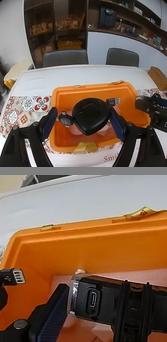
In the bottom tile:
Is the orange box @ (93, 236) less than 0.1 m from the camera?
No.
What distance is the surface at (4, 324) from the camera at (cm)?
It's 26.6 cm away.
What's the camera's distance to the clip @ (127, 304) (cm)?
The depth is 10.3 cm.
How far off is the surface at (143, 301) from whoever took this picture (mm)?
The camera is 101 mm from the surface at (143, 301).
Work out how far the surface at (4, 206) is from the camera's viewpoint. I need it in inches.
Looks like 28.0 in.
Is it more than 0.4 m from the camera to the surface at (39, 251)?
No.
